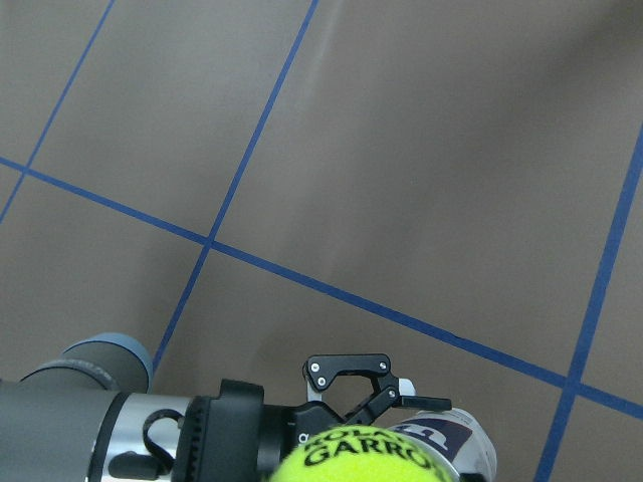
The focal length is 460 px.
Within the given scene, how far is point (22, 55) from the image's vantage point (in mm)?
848

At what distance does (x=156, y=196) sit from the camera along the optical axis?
24.35 inches

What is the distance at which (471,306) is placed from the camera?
0.424 m

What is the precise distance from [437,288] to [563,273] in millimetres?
108

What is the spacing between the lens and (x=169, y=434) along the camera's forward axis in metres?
0.253

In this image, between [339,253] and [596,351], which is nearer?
[596,351]

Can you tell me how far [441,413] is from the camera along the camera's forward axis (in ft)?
1.062

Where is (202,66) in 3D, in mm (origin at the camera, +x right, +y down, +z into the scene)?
(-168, -243, 651)

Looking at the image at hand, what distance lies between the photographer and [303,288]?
496 millimetres

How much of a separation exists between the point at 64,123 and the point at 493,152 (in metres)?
0.656

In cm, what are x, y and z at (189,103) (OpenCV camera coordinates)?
(-18.3, -18.7, 64.1)

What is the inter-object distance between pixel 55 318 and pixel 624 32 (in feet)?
2.439

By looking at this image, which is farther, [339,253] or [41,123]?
[41,123]

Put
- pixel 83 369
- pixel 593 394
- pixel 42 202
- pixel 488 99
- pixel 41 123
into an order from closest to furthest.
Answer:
pixel 83 369, pixel 593 394, pixel 488 99, pixel 42 202, pixel 41 123

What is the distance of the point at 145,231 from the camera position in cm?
60.9

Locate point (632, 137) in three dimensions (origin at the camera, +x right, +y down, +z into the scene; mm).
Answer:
(276, -91, 410)

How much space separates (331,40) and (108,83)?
37.8 cm

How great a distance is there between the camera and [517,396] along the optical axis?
0.390 m

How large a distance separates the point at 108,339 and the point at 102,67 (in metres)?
0.520

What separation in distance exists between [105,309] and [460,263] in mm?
446

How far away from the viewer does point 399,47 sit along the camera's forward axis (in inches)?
20.90

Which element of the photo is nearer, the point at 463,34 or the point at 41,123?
the point at 463,34

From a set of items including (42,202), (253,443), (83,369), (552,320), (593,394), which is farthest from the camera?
(42,202)
